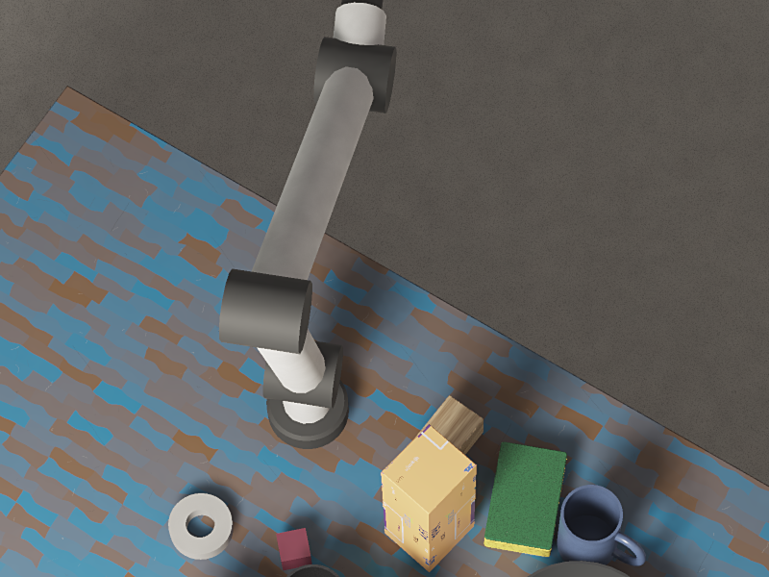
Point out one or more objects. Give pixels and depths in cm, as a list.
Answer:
- box (429, 497): 271.9 cm
- sponge (525, 499): 289.6 cm

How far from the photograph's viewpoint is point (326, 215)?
2566 mm

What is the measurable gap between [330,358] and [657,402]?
4.037 feet

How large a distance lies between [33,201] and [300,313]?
0.737 metres

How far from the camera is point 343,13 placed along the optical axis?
275.3 cm

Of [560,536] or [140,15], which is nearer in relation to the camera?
[560,536]

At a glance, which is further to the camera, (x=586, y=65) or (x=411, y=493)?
(x=586, y=65)

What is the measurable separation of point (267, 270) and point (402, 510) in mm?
414

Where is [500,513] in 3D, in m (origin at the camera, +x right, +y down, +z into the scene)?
(0.126, 0.243, 2.891)

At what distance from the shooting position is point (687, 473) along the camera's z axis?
115.66 inches

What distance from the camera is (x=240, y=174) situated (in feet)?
13.534

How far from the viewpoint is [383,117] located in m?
4.159

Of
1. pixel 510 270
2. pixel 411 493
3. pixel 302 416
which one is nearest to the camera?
pixel 411 493

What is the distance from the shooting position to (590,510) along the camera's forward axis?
2900 mm

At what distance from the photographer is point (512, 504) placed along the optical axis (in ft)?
9.496

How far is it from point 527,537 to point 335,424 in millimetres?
245

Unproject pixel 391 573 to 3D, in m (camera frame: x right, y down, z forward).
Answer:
(0.008, 0.310, 2.899)

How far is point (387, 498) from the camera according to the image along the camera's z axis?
2.792 m
